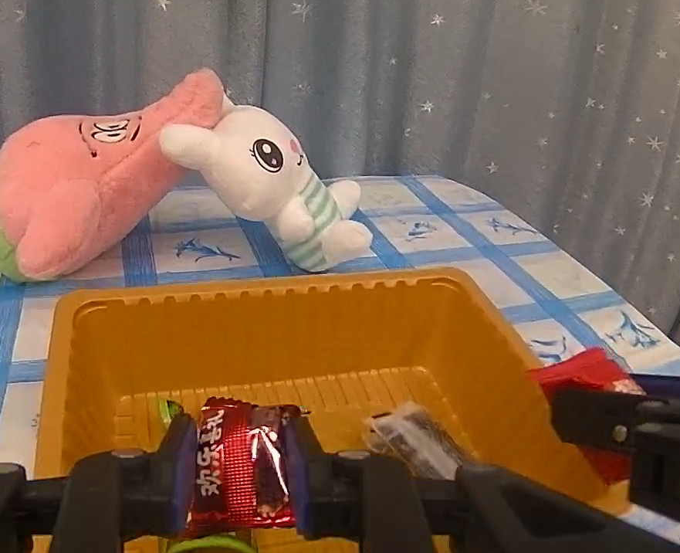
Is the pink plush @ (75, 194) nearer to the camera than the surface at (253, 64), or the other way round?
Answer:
The pink plush @ (75, 194)
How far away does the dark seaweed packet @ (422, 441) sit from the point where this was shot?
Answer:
313 millimeters
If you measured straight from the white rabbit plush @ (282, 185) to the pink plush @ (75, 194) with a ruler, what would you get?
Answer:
162 millimeters
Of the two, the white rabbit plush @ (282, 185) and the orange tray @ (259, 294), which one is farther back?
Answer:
The white rabbit plush
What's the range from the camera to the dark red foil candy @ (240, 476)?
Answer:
133 millimeters
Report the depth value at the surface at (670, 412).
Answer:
151 millimeters
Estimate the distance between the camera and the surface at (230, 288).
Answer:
347 millimeters
